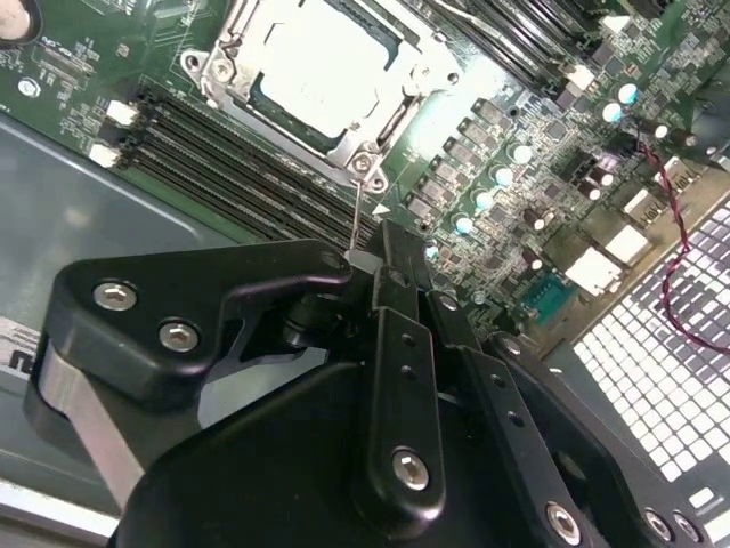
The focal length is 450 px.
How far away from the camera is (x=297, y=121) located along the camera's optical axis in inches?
7.85

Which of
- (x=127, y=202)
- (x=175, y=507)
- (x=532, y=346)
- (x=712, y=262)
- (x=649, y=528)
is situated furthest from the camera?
(x=532, y=346)

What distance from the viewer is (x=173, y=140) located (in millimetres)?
201

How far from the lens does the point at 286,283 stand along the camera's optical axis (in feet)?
0.321

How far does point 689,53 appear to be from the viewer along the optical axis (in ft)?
0.642

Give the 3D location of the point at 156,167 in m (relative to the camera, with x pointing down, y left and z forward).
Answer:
(-0.048, 0.094, 0.205)

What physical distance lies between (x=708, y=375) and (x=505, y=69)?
14.4 centimetres

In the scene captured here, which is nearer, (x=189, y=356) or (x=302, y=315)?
(x=189, y=356)

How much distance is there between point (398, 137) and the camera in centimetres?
20.3

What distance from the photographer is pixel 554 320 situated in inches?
9.38

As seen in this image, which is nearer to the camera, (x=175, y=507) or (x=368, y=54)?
(x=175, y=507)

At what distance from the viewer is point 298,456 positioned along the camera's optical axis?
0.215ft

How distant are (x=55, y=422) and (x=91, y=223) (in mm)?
158

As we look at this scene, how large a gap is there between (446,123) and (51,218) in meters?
0.188

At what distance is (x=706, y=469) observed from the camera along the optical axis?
14.8 cm

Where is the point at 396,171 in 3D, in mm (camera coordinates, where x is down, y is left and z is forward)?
(-48, -16, 215)

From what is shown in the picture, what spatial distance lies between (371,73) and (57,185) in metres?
0.148
